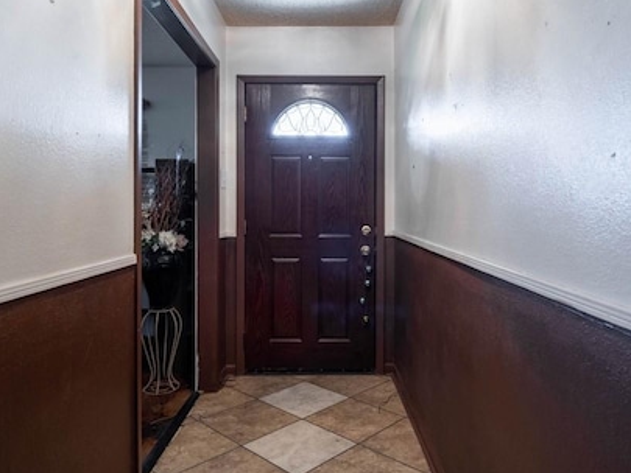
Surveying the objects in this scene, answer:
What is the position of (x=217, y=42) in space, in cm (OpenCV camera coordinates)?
(-61, -121, 266)

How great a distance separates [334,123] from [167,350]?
1801 millimetres

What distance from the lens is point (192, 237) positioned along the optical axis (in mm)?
2798

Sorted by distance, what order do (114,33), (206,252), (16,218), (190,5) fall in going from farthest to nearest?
(206,252), (190,5), (114,33), (16,218)

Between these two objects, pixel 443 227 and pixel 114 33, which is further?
pixel 443 227

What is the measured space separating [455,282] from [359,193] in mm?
1491

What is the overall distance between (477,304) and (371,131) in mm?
1843

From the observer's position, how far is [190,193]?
9.20 feet

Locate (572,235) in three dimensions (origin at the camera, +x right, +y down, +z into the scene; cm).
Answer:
(49, 0, 81)

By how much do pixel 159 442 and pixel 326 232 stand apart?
1521 mm

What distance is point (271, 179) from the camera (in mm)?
2926

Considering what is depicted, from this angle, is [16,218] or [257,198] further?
[257,198]

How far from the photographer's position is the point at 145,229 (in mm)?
2483

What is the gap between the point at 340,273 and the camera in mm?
2956

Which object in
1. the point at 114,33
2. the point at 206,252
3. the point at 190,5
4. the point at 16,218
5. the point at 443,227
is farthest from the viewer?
the point at 206,252

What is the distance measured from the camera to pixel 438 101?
5.66ft

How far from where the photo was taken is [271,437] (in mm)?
2203

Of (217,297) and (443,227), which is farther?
(217,297)

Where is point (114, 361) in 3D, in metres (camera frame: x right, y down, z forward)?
(-0.64, 0.40, 1.45)

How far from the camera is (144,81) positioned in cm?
333

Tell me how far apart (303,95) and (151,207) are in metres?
1.21

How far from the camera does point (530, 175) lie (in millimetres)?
964

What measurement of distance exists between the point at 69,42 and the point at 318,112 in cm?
193
